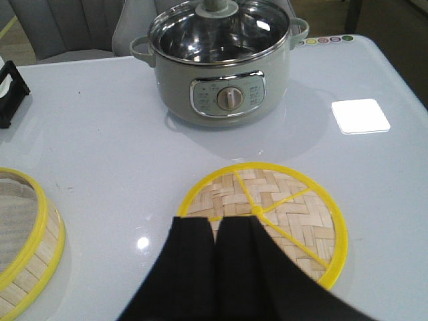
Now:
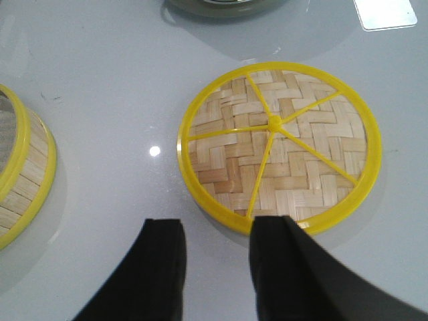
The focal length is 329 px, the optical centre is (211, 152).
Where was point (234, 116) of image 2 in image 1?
[223, 205]
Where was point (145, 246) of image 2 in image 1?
on the gripper
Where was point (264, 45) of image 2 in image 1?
[248, 148]
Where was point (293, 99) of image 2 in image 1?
[272, 193]
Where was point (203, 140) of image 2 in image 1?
hidden
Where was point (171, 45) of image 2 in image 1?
[172, 146]
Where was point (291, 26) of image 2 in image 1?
[271, 134]
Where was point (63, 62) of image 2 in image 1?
[79, 158]
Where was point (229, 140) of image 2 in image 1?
hidden
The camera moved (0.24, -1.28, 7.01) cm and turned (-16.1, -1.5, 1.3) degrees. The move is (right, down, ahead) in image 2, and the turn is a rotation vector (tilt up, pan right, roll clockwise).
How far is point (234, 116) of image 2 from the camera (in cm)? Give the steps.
Same point in image 1: (223, 205)
Lens distortion: small
With the camera's turn undone = (223, 205) rotated by (16.1, 1.5, -1.3) degrees = (232, 112)
Disparity in y = 112 − 116 = -4 px, too small to triangulate
Depth by eye ≈ 36.8 cm
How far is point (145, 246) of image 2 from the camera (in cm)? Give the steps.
Same point in image 1: it moves with the camera, so can't triangulate
Depth by eye ≈ 9.3 cm
